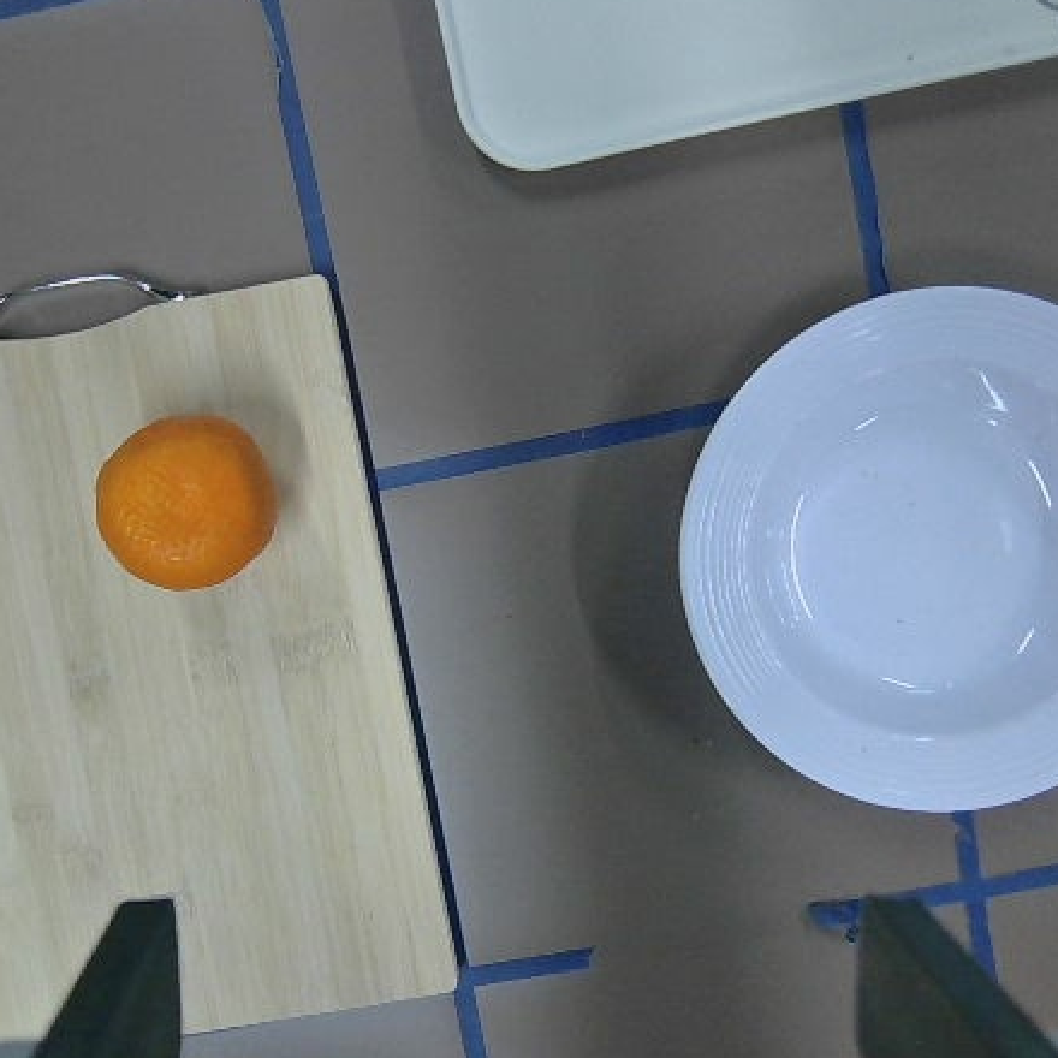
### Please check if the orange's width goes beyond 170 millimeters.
No.

